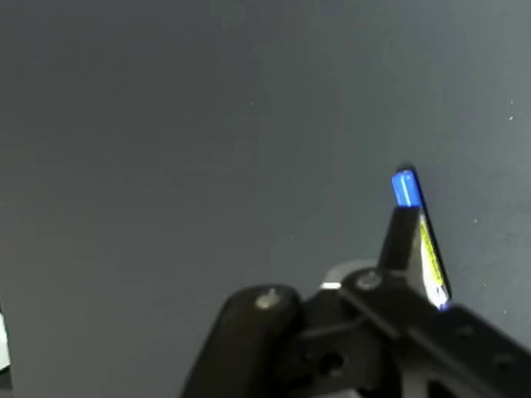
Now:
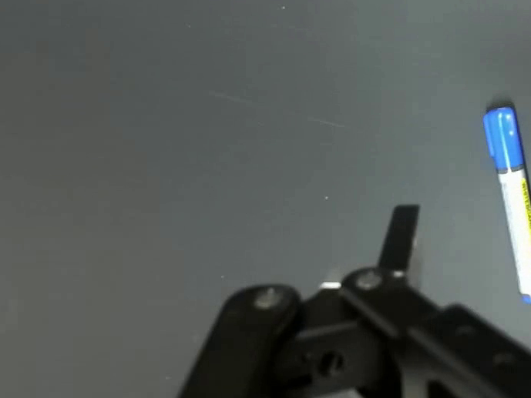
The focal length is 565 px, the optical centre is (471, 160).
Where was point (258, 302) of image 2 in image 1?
on the gripper
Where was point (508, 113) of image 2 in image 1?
[409, 175]
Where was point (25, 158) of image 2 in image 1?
[78, 211]
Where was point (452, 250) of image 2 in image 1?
hidden
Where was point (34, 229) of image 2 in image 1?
[86, 263]
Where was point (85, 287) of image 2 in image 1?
[123, 305]
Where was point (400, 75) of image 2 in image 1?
[333, 147]
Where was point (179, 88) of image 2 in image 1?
[182, 159]
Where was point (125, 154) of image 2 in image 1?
[147, 207]
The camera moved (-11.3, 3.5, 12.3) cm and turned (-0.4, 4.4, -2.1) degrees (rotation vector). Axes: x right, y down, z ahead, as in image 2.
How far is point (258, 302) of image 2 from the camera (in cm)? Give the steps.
Same point in image 1: it moves with the camera, so can't triangulate
Depth by eye ~ 10.4 cm
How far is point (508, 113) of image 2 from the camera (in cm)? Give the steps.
Same point in image 1: (409, 175)
Lens distortion: small
With the camera's turn undone = (409, 175) rotated by (0.4, -4.4, 2.1) degrees = (364, 168)
Parallax in x = 364 - 508 = -144 px
Pixels from centre = 364 - 471 = -107 px
Depth = (focal length * move right - pixels from centre * move ahead) / parallax = (565 * (-11.3) - (-107) * 12.3) / (-144) = (-6384.5 - (-1316.1)) / (-144) = -5068.4 / (-144) = 35.2 cm
